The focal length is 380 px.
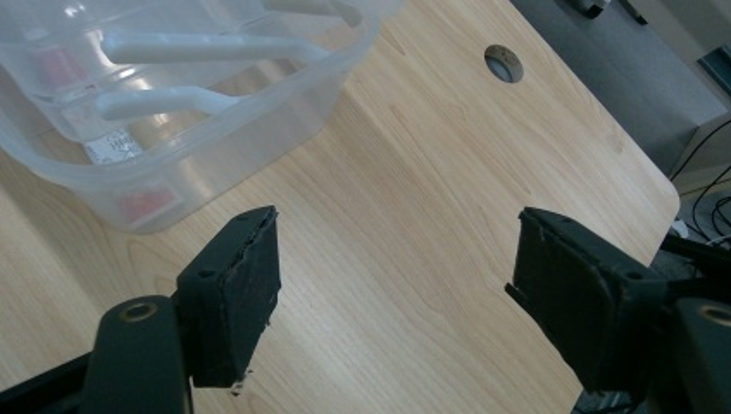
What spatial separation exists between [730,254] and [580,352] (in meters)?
1.389

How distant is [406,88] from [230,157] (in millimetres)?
186

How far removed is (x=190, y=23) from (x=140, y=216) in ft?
0.571

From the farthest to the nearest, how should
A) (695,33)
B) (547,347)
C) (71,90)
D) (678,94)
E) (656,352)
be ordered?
(678,94) → (695,33) → (547,347) → (71,90) → (656,352)

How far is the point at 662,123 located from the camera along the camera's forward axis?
152.5cm

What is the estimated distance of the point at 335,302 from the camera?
0.841ft

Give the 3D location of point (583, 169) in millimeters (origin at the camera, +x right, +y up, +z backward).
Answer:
(225, 38, -384)

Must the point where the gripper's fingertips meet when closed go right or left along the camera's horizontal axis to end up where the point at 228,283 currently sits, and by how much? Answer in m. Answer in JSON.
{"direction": "left", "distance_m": 0.034}

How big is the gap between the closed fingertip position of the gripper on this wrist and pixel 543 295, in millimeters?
44

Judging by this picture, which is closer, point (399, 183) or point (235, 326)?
point (235, 326)

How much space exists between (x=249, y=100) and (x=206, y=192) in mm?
85

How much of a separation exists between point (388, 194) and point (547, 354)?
181 millimetres

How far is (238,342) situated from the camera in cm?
7.3

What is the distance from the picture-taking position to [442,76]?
0.362 metres

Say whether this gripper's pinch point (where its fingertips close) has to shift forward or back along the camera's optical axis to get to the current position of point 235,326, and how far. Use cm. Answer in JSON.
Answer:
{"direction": "back", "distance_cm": 4.1}

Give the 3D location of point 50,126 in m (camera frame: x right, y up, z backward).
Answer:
(-0.198, 0.050, -0.234)

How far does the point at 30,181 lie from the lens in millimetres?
220

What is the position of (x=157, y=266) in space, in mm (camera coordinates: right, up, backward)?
(-127, -37, -228)

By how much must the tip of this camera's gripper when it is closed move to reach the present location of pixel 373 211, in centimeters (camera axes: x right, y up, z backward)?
(-0.2, 0.3, -17.7)

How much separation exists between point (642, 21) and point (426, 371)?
217.2 cm

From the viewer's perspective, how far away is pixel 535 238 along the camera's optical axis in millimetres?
91

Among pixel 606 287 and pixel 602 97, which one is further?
pixel 602 97

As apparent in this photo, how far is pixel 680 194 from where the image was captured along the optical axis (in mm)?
1300

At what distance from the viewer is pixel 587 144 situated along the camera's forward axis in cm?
39.8

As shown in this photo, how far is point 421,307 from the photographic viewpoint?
0.276 m

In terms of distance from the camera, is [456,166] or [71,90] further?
[456,166]

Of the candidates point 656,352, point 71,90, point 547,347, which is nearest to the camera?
point 656,352
